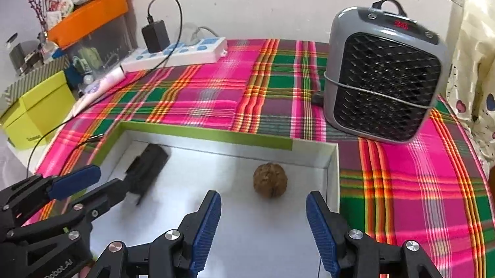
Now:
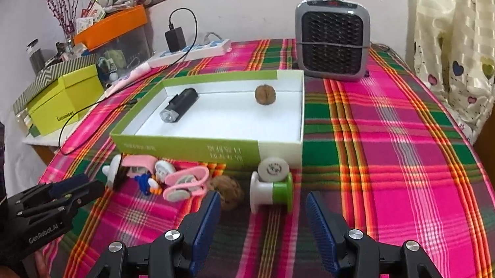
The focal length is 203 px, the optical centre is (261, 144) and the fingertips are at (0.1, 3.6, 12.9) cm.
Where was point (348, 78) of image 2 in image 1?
[395, 143]
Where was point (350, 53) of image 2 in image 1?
[410, 114]
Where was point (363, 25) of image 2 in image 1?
[440, 73]
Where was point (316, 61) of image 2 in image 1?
[356, 116]
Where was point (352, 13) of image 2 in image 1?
[428, 50]
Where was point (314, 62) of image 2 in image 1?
[353, 117]
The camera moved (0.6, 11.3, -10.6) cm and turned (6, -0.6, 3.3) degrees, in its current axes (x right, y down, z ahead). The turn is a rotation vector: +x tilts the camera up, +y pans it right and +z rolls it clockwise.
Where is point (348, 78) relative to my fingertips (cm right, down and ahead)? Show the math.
Same point in image 1: (395, 143)
Lens distortion: too large to triangulate
Estimated depth ~ 28.7 cm
Right of the camera ~ 13.6 cm
Down from the camera ~ -10.5 cm
From the fingertips = (right, down, depth) - fingertips = (13.6, -10.5, 28.7) - (0.1, 3.6, 12.9) = (13.5, -14.1, 15.8) cm
Would closing now pinch that exact spot? no
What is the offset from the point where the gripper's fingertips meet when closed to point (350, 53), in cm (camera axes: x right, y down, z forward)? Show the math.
Same point in image 1: (410, 114)
Lens distortion: too large to triangulate
Estimated depth ~ 25.7 cm
Right of the camera ~ 13.1 cm
Down from the camera ~ -13.5 cm
From the fingertips = (right, down, depth) - fingertips = (13.1, -13.5, 25.7) - (0.1, 3.6, 12.9) = (13.0, -17.1, 12.8) cm
Would closing now pinch that exact spot? no
